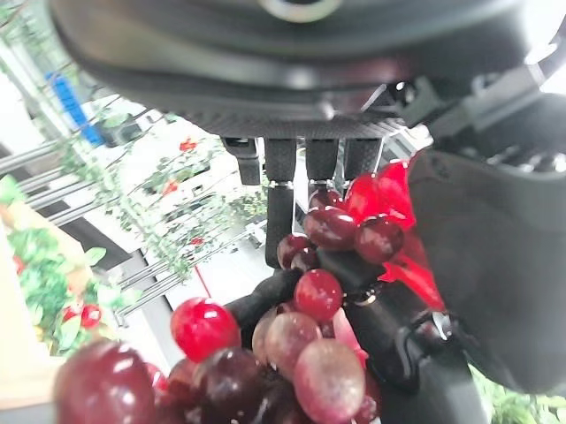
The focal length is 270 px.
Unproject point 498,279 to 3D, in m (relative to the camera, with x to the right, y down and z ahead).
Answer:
(0.047, 0.014, 0.064)

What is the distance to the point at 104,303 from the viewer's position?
2.211 ft

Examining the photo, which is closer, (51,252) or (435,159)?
(435,159)

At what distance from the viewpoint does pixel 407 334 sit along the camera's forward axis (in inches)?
3.69

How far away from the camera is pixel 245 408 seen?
8.6 centimetres

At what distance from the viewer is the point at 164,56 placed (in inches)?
1.89

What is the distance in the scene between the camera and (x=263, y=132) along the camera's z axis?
0.269 feet

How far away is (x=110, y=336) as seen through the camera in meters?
0.680

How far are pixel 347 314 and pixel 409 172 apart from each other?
0.062 m

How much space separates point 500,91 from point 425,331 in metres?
0.076

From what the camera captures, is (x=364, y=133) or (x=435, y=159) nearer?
(x=435, y=159)

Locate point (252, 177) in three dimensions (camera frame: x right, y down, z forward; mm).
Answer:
(-24, -23, 144)

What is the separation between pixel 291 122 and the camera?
0.229 feet

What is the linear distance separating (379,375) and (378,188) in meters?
0.074

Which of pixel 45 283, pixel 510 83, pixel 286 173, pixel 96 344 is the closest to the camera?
pixel 510 83

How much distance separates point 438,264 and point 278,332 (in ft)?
0.185

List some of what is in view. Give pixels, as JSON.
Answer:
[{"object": "grapes", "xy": [309, 291]}]

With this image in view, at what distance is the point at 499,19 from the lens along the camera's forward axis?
0.042 m
